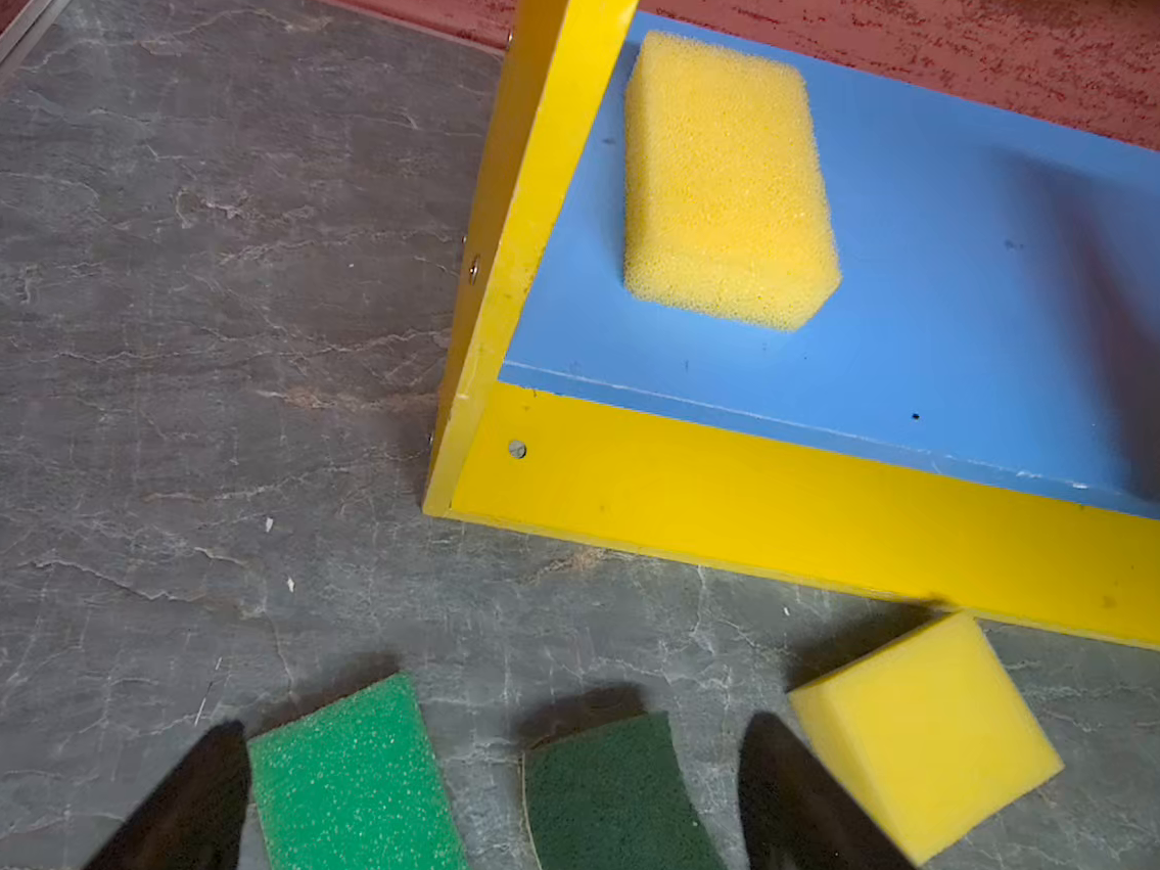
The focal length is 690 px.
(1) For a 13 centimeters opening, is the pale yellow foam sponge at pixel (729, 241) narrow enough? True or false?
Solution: true
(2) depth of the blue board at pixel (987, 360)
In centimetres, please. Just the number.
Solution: 26.7
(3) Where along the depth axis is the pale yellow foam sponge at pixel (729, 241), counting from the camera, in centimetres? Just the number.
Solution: 23.7
